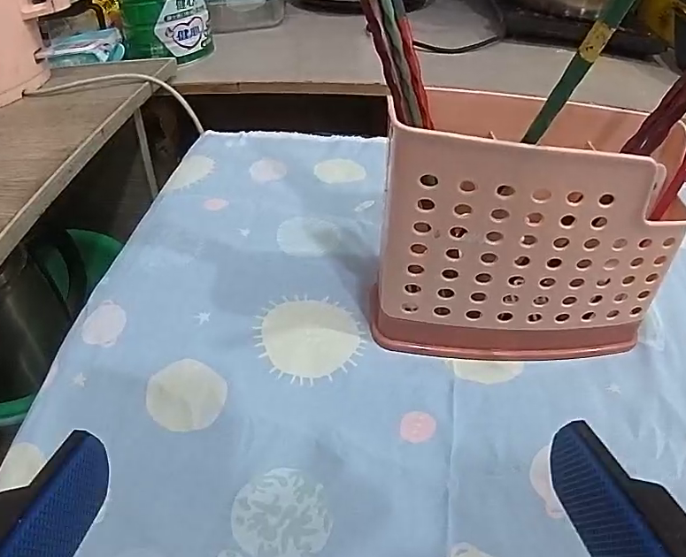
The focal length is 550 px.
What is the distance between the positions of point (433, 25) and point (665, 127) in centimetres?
65.1

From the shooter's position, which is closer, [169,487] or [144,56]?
[169,487]

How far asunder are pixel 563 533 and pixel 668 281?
240mm

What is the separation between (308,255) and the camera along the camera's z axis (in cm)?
39.5

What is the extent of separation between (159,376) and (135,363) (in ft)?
0.07

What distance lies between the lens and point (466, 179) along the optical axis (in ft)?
0.84

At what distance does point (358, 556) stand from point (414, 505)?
0.04m

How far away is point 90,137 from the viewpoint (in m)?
0.47

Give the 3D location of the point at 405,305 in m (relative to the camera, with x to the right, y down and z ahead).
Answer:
(0.037, 0.016, 0.318)

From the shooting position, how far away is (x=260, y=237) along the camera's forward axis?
407 millimetres

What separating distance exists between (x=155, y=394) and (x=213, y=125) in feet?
1.54

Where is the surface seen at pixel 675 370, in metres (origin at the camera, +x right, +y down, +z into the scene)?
(0.226, 0.063, 0.316)

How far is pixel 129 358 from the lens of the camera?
320 mm

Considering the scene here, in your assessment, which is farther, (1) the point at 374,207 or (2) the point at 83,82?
(2) the point at 83,82

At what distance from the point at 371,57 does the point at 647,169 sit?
507 mm

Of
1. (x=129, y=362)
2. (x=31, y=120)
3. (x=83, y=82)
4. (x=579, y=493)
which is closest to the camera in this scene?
(x=579, y=493)

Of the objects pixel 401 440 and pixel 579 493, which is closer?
pixel 579 493

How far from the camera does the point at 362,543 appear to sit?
0.24 meters

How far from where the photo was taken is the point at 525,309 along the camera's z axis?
0.31m

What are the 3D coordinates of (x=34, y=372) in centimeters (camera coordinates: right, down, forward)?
(-36.1, 11.2, 55.9)

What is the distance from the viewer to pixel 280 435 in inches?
11.23

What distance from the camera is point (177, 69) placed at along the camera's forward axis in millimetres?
669

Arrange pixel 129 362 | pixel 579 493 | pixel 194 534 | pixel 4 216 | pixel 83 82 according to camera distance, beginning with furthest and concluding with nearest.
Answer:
pixel 83 82 > pixel 4 216 > pixel 129 362 > pixel 194 534 > pixel 579 493
